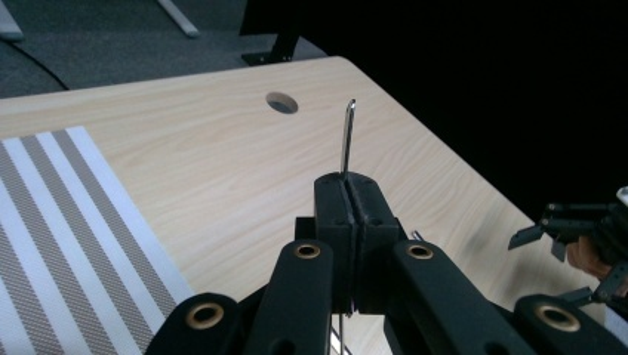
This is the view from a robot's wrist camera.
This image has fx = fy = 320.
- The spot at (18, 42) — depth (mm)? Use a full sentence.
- In camera coordinates, the spot at (18, 42) has a depth of 1232 mm.
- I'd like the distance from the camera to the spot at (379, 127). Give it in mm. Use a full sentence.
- The image puts the spot at (379, 127) at a depth of 531 mm.
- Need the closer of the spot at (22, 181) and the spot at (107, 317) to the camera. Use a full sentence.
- Comparing how far the spot at (22, 181) and the spot at (107, 317) are from the camera, the nearer is the spot at (107, 317).
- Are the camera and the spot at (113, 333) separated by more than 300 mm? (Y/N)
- N
